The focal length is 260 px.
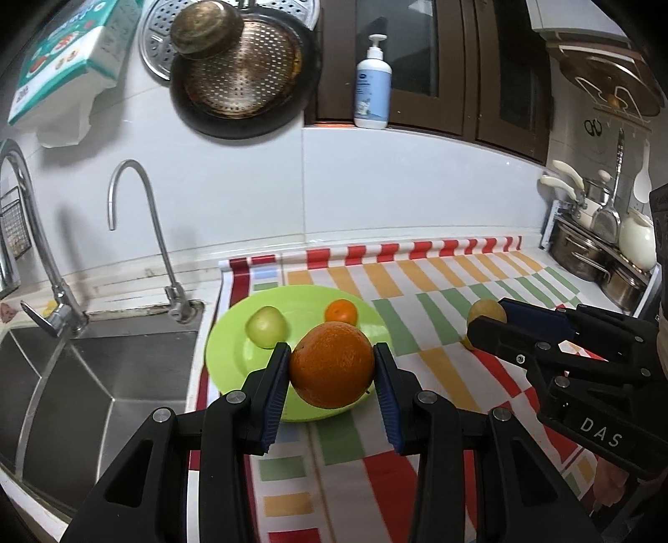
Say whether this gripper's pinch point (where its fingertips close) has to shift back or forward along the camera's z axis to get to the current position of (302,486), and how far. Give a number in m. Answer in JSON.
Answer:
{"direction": "forward", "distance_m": 0.039}

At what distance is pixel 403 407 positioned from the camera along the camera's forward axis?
7.4cm

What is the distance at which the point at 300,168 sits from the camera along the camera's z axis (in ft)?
1.27

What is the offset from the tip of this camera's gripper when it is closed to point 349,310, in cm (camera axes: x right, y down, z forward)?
(2.3, -0.2, 18.7)

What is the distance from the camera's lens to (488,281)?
0.44 m

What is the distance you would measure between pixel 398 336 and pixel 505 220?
1.595 ft

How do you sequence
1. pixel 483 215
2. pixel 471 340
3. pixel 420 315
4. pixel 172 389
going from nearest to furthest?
pixel 471 340, pixel 172 389, pixel 420 315, pixel 483 215

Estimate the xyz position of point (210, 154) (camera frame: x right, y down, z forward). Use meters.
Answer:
(-0.190, -0.204, 0.336)

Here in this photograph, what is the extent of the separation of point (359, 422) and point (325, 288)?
8.24 inches

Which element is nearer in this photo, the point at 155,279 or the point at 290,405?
the point at 290,405

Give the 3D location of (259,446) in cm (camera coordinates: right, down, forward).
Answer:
(-2.1, 4.8, 6.3)

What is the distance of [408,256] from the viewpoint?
1.647ft

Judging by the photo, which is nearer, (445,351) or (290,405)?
(290,405)

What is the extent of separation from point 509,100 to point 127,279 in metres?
1.00

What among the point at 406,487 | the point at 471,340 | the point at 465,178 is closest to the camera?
the point at 471,340

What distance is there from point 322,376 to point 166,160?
0.42 meters

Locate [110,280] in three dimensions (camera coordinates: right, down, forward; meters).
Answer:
(-0.450, -0.007, 0.382)

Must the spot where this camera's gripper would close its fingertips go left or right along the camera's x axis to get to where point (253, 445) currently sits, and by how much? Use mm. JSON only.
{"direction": "left", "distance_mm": 23}

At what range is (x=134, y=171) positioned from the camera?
1.004 ft

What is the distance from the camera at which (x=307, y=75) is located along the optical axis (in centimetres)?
27.6

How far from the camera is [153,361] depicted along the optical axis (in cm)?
29.5

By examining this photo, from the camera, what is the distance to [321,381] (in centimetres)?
9.6

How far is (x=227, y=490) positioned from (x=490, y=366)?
333 millimetres

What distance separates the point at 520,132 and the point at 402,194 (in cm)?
46.9

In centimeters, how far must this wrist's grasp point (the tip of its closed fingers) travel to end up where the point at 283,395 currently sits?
4.1

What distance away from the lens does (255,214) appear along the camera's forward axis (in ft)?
1.35

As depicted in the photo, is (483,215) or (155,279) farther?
(483,215)
